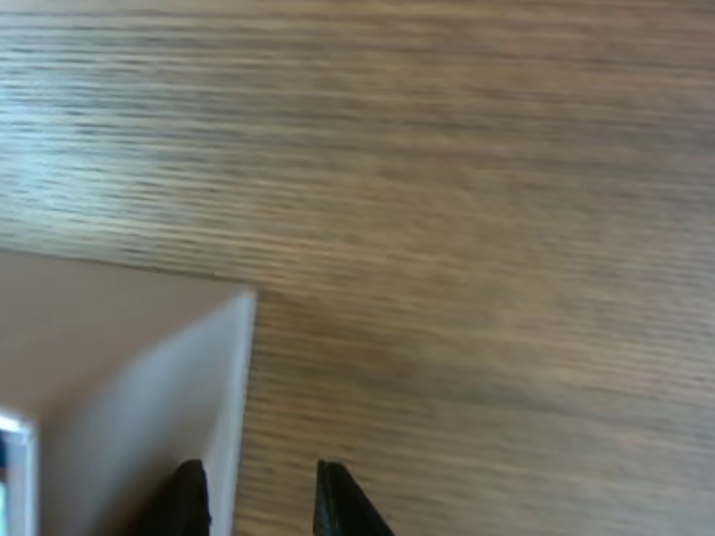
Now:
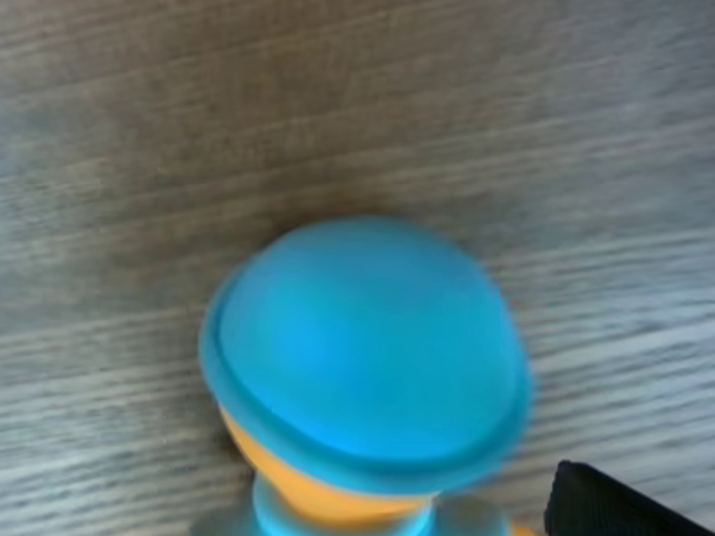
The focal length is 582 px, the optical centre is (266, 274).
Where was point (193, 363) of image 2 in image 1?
out of view
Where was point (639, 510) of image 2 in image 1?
on the gripper
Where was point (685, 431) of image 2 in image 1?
out of view
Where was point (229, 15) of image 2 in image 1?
out of view
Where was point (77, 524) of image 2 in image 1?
out of view
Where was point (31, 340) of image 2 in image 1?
out of view
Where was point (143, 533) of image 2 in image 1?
out of view
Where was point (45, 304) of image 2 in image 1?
out of view
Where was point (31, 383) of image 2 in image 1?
out of view
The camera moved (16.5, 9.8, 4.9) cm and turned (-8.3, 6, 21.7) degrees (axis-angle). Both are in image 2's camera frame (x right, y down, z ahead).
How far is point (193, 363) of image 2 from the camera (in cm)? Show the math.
Match in image 1: out of view, so can't triangulate
Depth by eye ~ 12.9 cm
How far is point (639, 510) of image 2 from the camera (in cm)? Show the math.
Match in image 1: it moves with the camera, so can't triangulate
Depth by eye ~ 7.4 cm
